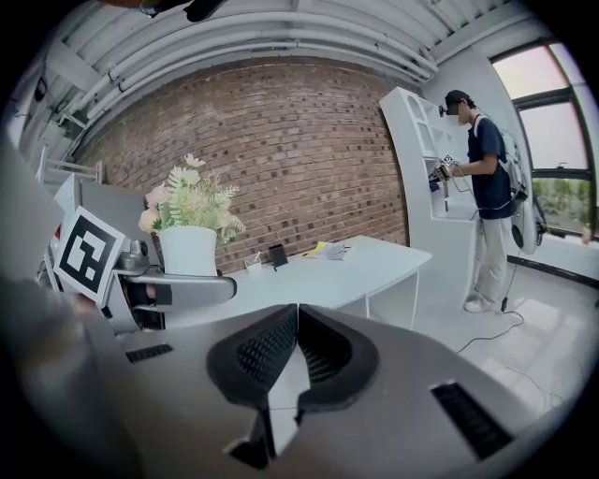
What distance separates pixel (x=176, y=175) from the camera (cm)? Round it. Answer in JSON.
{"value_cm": 13}
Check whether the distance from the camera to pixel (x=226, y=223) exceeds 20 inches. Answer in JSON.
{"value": false}
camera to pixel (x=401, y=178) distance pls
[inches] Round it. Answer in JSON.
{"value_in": 44}
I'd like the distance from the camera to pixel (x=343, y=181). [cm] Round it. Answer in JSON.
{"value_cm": 100}
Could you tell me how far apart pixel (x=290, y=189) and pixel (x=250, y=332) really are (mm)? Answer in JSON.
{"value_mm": 955}
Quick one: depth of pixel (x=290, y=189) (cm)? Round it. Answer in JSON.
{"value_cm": 93}
